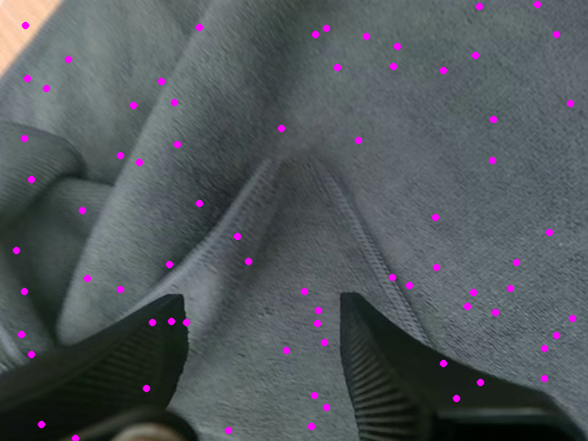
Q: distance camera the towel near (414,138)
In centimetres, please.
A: 16.0cm
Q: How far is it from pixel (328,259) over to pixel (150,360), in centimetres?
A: 9.7cm
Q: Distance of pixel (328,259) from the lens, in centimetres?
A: 17.1cm
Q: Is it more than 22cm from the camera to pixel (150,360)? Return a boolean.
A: False
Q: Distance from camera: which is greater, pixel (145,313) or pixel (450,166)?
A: Pixel (450,166)
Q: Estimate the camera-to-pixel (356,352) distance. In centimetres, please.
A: 9.4cm
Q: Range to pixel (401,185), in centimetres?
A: 16.2cm
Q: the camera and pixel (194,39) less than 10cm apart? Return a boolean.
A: False
